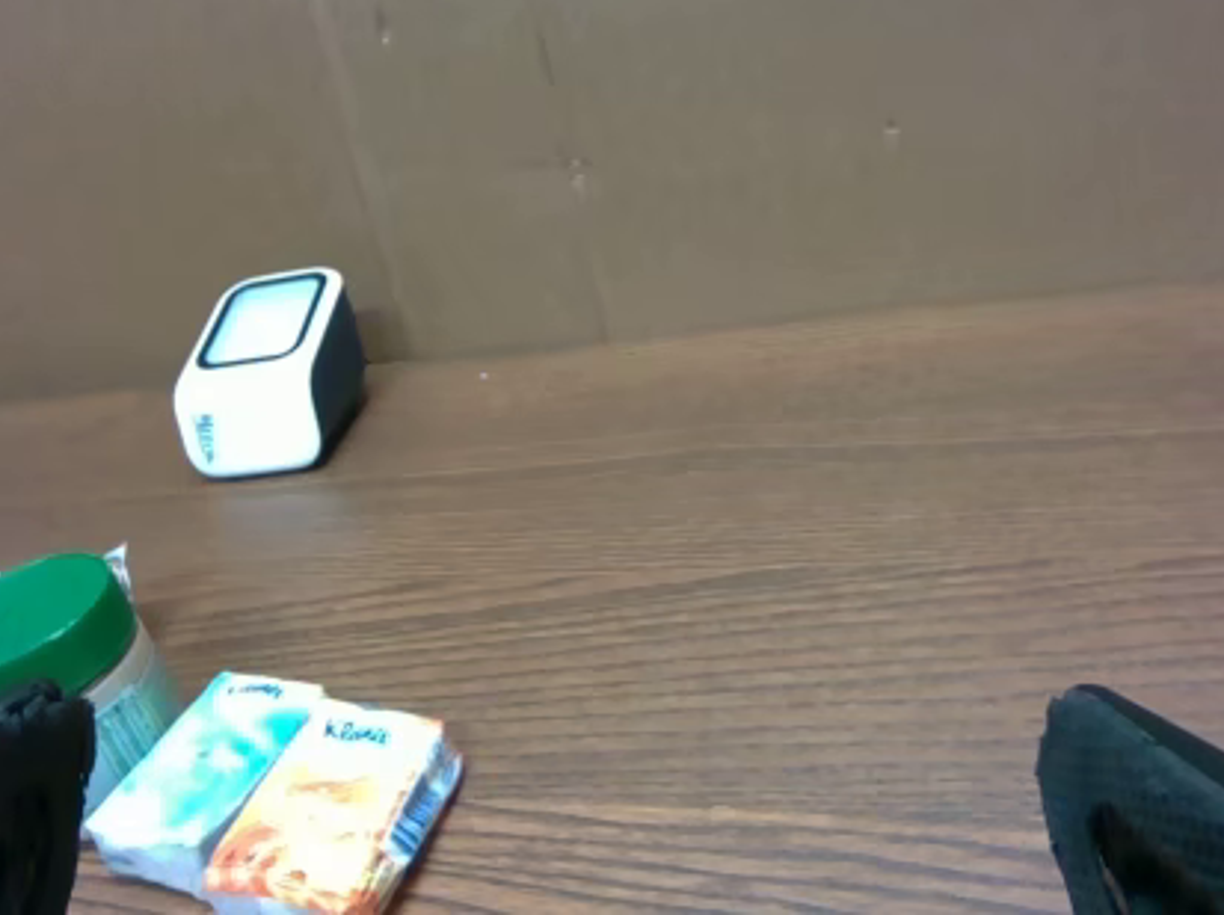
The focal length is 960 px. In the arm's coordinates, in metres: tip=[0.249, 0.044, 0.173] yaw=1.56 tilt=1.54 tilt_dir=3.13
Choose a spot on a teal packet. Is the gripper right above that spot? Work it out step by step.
Teal packet: at (161, 821)
Where the gripper would land: below the image
Offset right in the image ≈ -0.173 m
Offset up in the image ≈ 0.144 m
Image right, in the arm's axes = (cos(yaw), sin(yaw)) = (cos(1.56), sin(1.56)) = (0.011, 1.000)
Image up, in the arm's axes = (-sin(yaw), cos(yaw)) = (-1.000, 0.011)
Move = offset right × image right + offset up × image up = -0.173 × (0.011, 1.000) + 0.144 × (-1.000, 0.011) = (-0.146, -0.171) m
Target = tip + move = (0.249, 0.044) + (-0.146, -0.171) = (0.103, -0.127) m
Length of the move = √((-0.146)² + (-0.171)²) = 0.225 m
Lined up (within 0.02 m)? 0.225 ≥ 0.02, so no
